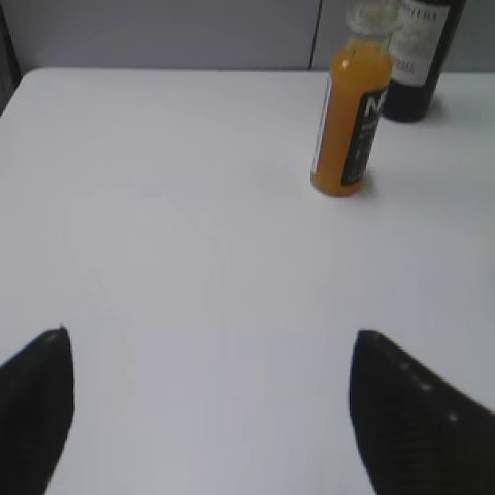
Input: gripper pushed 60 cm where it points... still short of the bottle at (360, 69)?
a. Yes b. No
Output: b
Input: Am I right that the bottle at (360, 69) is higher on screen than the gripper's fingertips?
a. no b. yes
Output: b
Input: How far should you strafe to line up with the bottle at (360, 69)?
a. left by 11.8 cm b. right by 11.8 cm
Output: b
